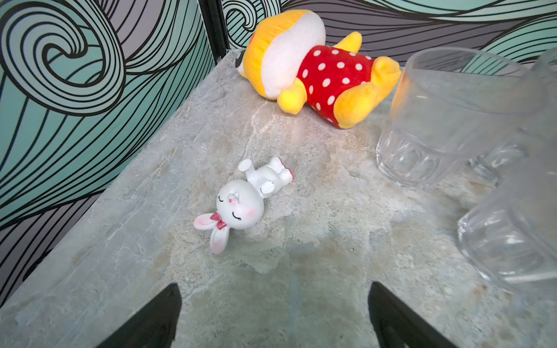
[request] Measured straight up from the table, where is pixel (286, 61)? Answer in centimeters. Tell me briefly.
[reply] Pixel (286, 61) is 5.7 centimeters above the table.
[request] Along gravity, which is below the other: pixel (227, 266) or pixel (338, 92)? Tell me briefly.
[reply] The one that's lower is pixel (227, 266).
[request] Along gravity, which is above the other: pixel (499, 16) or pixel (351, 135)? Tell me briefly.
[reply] Of pixel (499, 16) and pixel (351, 135), pixel (499, 16) is higher.
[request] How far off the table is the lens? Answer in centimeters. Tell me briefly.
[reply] The camera is 16.8 centimeters above the table.
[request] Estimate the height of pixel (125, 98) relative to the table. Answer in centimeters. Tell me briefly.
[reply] Pixel (125, 98) is 2.1 centimeters above the table.
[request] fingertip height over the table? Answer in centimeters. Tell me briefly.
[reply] The tool tip's height over the table is 6.2 centimeters.
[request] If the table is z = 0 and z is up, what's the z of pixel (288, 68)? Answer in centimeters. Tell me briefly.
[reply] Relative to the table, the height of pixel (288, 68) is 5.2 centimeters.
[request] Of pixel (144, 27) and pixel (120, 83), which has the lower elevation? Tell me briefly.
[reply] The one that's lower is pixel (120, 83).
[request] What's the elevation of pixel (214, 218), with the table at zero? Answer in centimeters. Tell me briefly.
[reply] Relative to the table, the height of pixel (214, 218) is 2.1 centimeters.
